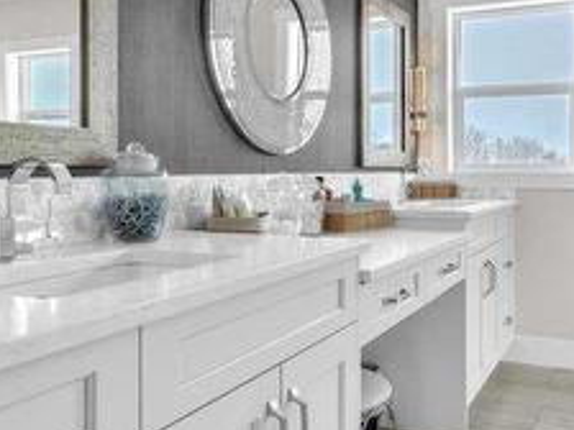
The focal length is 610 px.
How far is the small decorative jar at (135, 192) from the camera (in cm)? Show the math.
Edges: (135, 142), (135, 243)
True size ≈ 24.8 cm
Size in pixels = 243 - 142 = 101 px
Depth = focal length × true size / size in pixels = 610 × 24.8 / 101 = 149.8 cm
